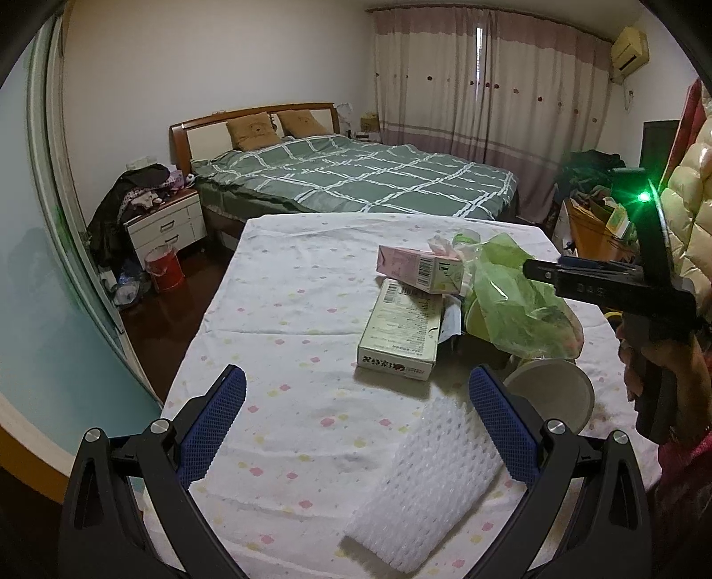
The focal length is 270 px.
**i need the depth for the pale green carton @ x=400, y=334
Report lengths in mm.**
Maybe 262 mm.

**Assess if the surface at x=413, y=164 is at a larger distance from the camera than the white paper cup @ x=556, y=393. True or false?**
true

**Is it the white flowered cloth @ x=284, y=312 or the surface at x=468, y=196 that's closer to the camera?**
Pretty sure it's the white flowered cloth @ x=284, y=312.

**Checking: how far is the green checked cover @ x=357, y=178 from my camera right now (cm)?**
144.4 cm.

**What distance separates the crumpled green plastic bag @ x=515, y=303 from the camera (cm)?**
I'd estimate 18.5 cm.

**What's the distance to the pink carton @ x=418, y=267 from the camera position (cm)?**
Roughly 29.4 cm.

